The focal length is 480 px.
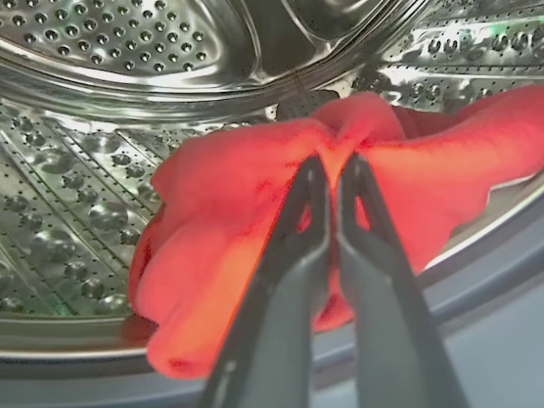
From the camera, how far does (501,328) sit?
0.204 metres

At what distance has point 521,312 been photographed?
0.660 ft

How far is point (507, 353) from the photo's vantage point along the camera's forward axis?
0.649ft

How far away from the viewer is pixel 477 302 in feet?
0.706
